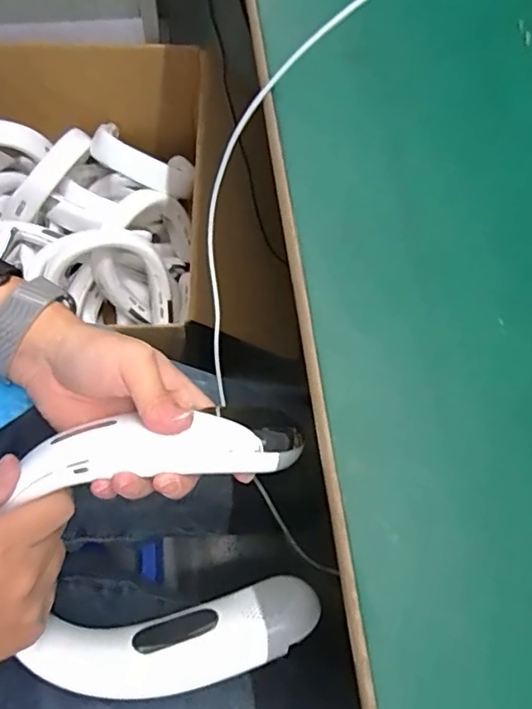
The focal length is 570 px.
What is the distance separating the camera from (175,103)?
91.6cm

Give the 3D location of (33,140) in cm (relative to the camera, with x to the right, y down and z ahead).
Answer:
(-38.9, -35.8, 89.1)

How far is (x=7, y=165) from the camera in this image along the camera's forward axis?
38.36 inches

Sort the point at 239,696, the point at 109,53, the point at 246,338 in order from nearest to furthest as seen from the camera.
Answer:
the point at 239,696 < the point at 246,338 < the point at 109,53

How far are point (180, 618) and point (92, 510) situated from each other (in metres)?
0.103

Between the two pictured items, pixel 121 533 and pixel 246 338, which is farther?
pixel 246 338

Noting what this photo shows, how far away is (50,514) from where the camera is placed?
1.060ft

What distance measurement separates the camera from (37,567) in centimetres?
31.7

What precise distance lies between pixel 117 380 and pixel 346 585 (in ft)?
0.542

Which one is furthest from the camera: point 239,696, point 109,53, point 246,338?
point 109,53

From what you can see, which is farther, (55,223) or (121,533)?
(55,223)

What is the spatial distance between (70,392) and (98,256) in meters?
0.496

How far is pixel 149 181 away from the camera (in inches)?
33.72

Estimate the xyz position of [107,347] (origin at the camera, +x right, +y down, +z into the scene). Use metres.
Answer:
(-0.096, -0.005, 0.335)

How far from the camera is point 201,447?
1.090 feet

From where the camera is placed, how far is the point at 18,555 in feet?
0.998

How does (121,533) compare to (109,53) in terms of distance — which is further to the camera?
(109,53)

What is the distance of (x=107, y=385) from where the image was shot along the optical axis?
0.332 meters

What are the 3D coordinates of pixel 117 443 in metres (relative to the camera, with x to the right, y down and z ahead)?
(-0.088, 0.051, 0.331)

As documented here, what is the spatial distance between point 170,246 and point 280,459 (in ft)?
2.434

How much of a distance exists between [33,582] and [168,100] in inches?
32.17

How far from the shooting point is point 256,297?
74.7cm

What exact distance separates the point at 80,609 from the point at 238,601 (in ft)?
0.376
